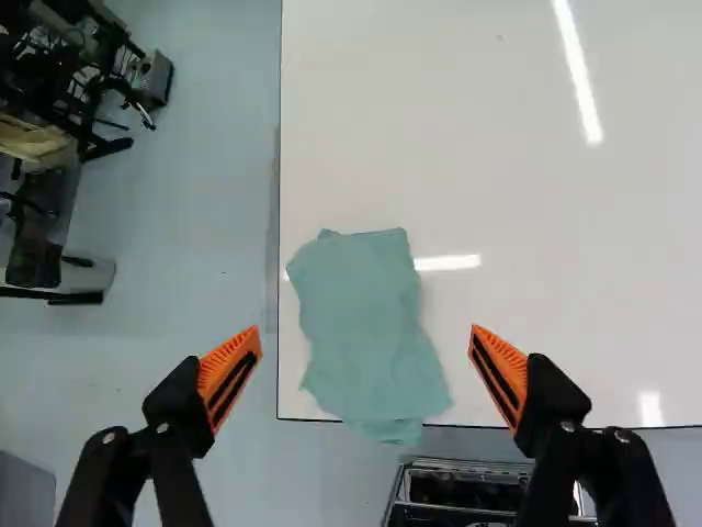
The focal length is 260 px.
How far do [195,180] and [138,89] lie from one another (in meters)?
0.805

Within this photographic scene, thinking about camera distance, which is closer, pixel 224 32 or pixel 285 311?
pixel 285 311

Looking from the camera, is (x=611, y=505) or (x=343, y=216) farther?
(x=343, y=216)

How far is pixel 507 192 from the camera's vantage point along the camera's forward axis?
312 millimetres

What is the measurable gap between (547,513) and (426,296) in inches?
9.67

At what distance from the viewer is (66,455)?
1.491 m

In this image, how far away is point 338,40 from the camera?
0.435 meters

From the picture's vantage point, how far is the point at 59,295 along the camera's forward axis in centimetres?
162.0

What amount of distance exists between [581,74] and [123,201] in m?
2.395

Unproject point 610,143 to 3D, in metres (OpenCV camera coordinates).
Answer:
(0.281, -0.146, 0.288)

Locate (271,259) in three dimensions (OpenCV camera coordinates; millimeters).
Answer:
(-449, -69, 1315)

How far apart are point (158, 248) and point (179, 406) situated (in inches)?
73.66

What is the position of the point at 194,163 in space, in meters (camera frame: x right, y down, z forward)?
(-1.031, -0.683, 1.616)

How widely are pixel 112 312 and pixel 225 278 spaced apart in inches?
34.22

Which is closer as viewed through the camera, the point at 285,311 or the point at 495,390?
the point at 495,390

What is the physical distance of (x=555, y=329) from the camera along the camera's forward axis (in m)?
0.272

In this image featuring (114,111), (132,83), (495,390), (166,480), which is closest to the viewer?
(166,480)

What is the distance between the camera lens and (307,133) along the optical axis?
16.43 inches

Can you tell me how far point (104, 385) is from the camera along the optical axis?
58.83 inches

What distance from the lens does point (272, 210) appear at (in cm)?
136.5

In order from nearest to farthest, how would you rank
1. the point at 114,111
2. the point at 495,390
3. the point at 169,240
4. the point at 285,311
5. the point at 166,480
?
the point at 166,480 < the point at 495,390 < the point at 285,311 < the point at 169,240 < the point at 114,111

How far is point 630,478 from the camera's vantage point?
84 millimetres

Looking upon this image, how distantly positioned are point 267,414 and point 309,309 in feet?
3.535
